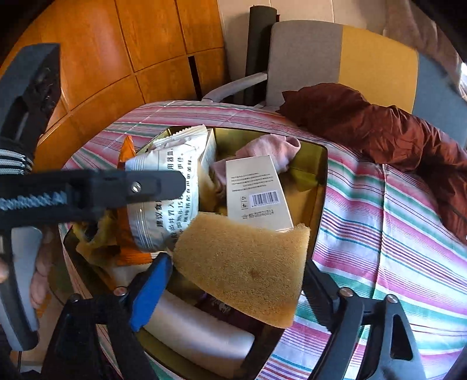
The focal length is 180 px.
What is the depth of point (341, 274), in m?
0.153
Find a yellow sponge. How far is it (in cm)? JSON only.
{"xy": [242, 263], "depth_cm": 9.6}
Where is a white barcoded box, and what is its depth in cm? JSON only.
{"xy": [257, 192], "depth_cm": 15.4}
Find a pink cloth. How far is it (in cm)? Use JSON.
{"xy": [271, 149], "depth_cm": 20.7}
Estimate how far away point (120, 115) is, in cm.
71.7
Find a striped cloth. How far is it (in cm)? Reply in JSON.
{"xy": [379, 233], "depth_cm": 16.9}
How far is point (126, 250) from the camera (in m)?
0.131
